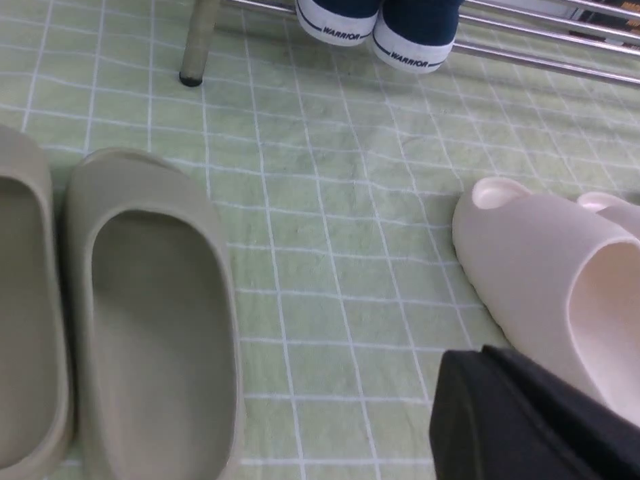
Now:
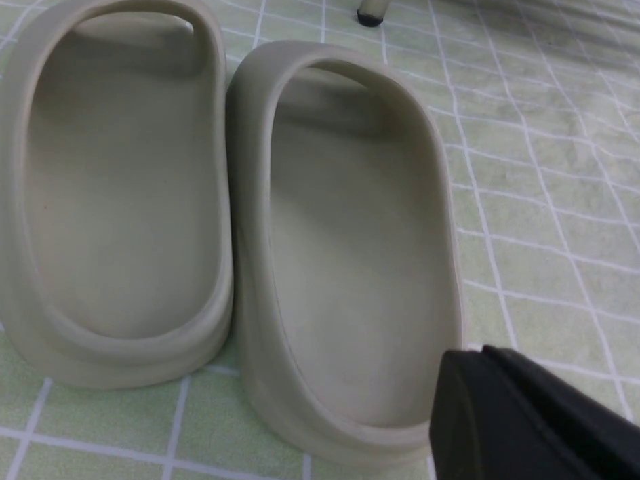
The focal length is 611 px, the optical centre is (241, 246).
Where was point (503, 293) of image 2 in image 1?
[286, 343]
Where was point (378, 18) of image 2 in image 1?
[198, 80]
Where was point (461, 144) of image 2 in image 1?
[264, 205]
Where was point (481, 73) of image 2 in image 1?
[286, 122]
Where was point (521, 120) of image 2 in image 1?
[314, 170]
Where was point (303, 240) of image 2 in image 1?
[127, 343]
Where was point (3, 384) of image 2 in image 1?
out of view
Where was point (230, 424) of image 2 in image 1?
out of view
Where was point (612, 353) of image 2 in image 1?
[361, 379]
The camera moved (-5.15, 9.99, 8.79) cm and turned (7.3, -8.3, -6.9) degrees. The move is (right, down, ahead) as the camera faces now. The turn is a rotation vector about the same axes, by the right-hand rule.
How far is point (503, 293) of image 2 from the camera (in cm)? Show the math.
Same point in image 1: (286, 343)
Lens distortion: small
Without the rotation = (286, 343) rotated by (-7.3, 8.3, 6.9) degrees = (362, 438)
Shift in y = 438 - 293 = 145 px
Pixels from centre = 438 - 246 = 192 px
Depth = (focal length * move down - pixels from centre * move ahead) / shift = (611 * 9.99 - 192 * 8.79) / 145 = (6103.89 - 1687.68) / 145 = 4416.21 / 145 = 30.5 cm
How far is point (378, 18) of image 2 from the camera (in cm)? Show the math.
Same point in image 1: (198, 80)
Lens distortion: small
Without the rotation = (198, 80) rotated by (-7.3, 8.3, 6.9) degrees = (302, 162)
Shift in y = 162 - 18 = 144 px
Pixels from centre = 162 - 246 = -84 px
Depth = (focal length * move down - pixels from centre * move ahead) / shift = (611 * 9.99 - (-84) * 8.79) / 144 = (6103.89 - (-738.36)) / 144 = 6842.25 / 144 = 47.5 cm
